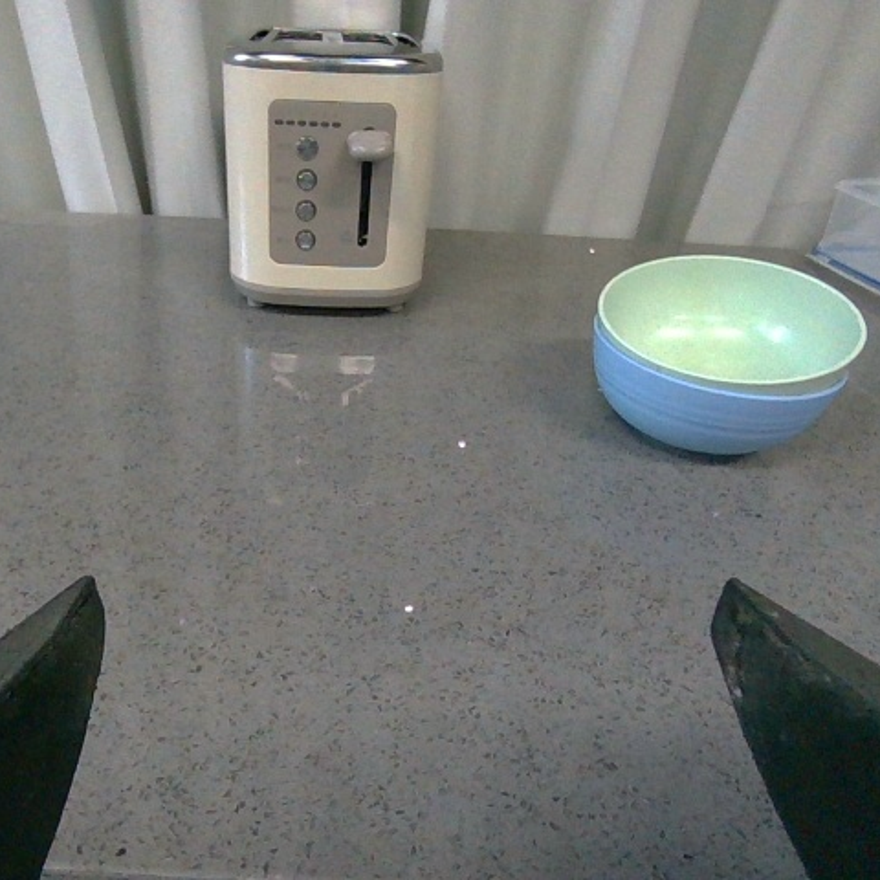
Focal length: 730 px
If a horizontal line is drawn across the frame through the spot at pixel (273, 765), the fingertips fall above it.
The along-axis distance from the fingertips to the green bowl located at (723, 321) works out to 36.2 centimetres.
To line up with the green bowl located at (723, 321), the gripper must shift right.
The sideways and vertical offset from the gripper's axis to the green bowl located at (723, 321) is 23.9 centimetres right and 9.0 centimetres down.
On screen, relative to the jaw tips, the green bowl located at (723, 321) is higher.
